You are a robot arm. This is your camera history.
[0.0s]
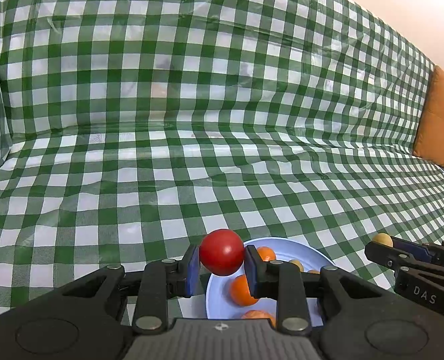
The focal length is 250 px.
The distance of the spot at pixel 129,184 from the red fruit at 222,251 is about 0.29 meters.
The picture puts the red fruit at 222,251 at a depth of 0.14 meters.
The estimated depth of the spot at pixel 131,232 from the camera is 0.32 meters.
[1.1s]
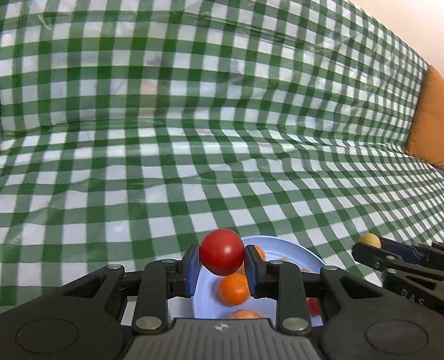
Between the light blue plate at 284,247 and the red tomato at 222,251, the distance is 0.22 meters.
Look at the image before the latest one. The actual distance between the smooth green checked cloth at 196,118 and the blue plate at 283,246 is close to 0.34 meters.
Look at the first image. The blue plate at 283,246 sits 0.34 meters from the camera.
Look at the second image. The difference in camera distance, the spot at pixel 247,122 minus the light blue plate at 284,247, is 0.27 meters.
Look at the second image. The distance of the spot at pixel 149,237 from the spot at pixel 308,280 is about 0.27 meters.
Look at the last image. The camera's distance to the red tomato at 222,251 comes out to 0.14 meters.
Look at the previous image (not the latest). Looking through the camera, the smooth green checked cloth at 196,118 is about 0.54 meters away.
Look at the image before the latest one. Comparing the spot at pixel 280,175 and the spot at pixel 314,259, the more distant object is the spot at pixel 280,175.
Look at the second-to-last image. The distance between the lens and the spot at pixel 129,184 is 0.38 meters.
